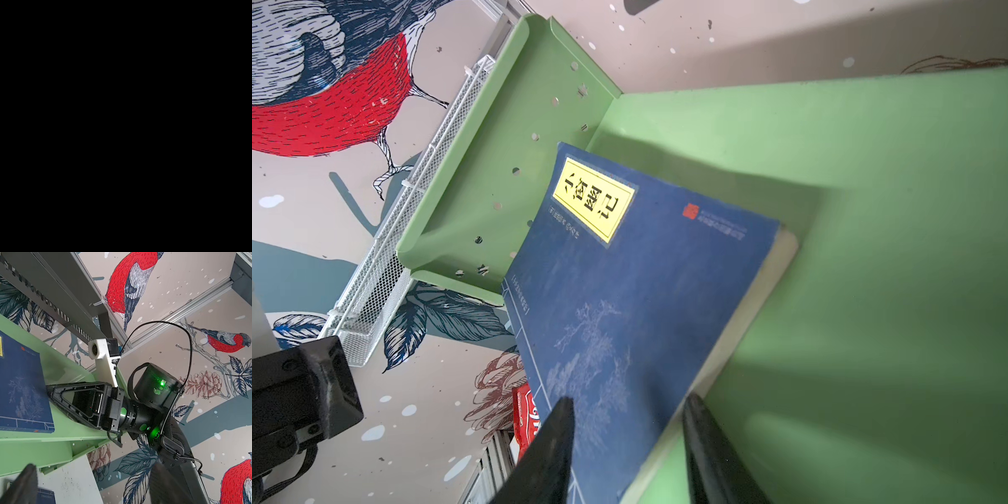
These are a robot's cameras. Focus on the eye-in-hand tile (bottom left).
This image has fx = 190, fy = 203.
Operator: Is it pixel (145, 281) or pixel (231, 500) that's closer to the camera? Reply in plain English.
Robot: Pixel (145, 281) is closest.
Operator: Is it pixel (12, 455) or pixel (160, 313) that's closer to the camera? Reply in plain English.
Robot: Pixel (12, 455) is closest.
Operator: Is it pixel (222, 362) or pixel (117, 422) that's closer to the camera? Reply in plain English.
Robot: Pixel (117, 422) is closest.
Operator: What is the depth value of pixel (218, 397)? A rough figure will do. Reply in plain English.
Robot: Estimated at 86 cm.
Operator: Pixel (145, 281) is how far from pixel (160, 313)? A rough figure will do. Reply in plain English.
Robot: Just about 25 cm.
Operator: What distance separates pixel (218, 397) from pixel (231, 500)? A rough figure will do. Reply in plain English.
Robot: I'd say 35 cm.
